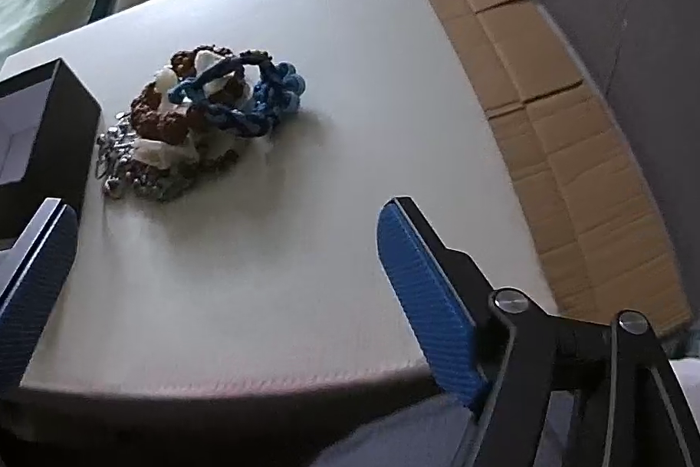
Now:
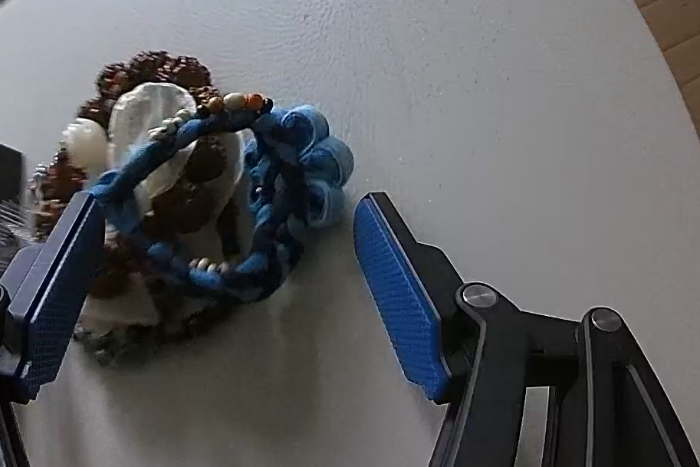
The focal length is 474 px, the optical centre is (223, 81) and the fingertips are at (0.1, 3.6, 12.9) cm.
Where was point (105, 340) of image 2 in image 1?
[166, 171]
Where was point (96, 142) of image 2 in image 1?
[173, 80]
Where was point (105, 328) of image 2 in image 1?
[168, 163]
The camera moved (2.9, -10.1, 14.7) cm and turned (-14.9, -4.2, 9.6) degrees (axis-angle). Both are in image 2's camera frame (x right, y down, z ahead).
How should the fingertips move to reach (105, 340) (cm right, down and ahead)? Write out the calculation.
Match in image 1: (166, 171)
Lens distortion: too large to triangulate
Depth by eye ≈ 14.0 cm
Right of the camera ≈ -4.0 cm
Down from the camera ≈ 8.8 cm
Offset = (right, down, depth) − fingertips = (-4.0, 8.8, 14.0) − (0.1, 3.6, 12.9) = (-4.1, 5.2, 1.1) cm
If I closed now, would that point be between the fingertips? no
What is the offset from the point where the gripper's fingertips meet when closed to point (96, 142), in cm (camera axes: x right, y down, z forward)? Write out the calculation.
Match in image 1: (173, 80)
Lens distortion: small
With the camera's turn undone = (173, 80) rotated by (14.9, 4.2, -9.6) degrees = (197, -40)
Parallax in y = -40 − 142 = -182 px
Pixels from centre = -40 − 81 = -121 px
Depth = (focal length × move down − pixels from centre × move ahead) ÷ parallax = (474 × (-10.1) − (-121) × 14.7) ÷ (-182) = (-4787.4 − (-1778.7)) ÷ (-182) = -3008.7 ÷ (-182) = 16.5 cm
Right of the camera ≈ -4.6 cm
Down from the camera ≈ 2.2 cm
Offset = (right, down, depth) − fingertips = (-4.6, 2.2, 16.5) − (0.1, 3.6, 12.9) = (-4.7, -1.4, 3.6) cm
If I closed now, would that point be between the fingertips? no
